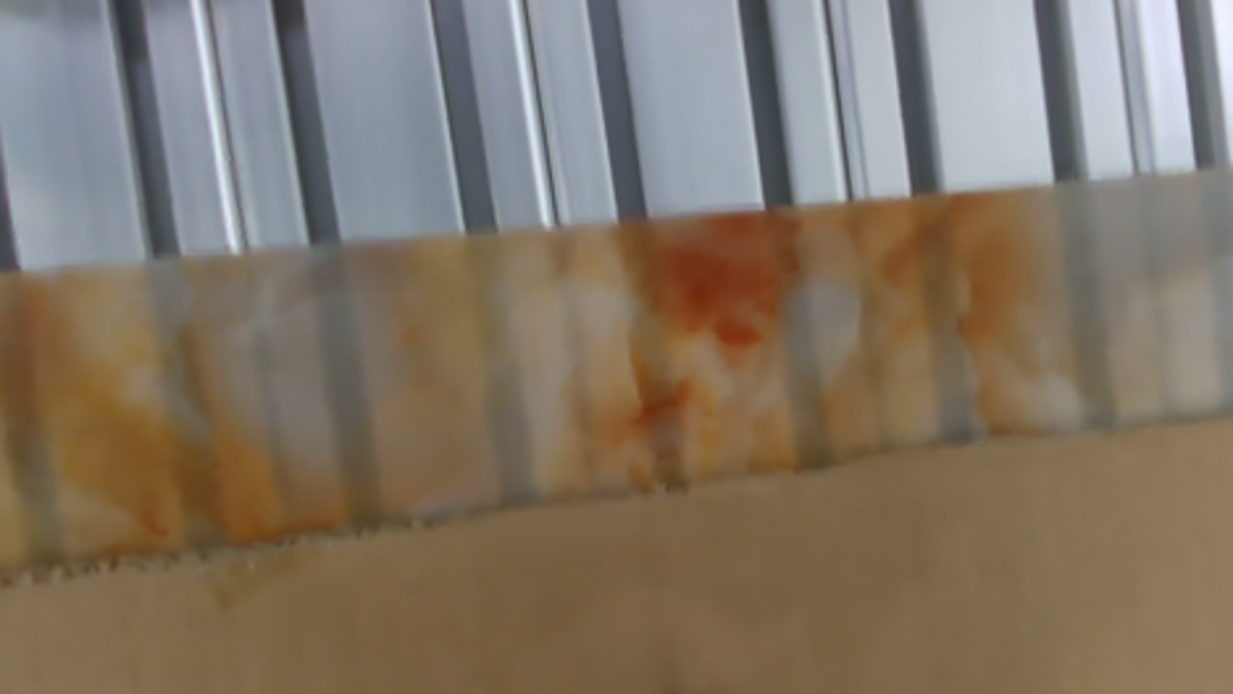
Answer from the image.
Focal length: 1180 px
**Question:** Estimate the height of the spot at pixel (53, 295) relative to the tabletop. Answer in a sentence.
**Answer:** Relative to the tabletop, the height of the spot at pixel (53, 295) is 0.0 centimetres.

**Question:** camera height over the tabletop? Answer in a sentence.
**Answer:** The lens's height over the tabletop is 31.8 centimetres.

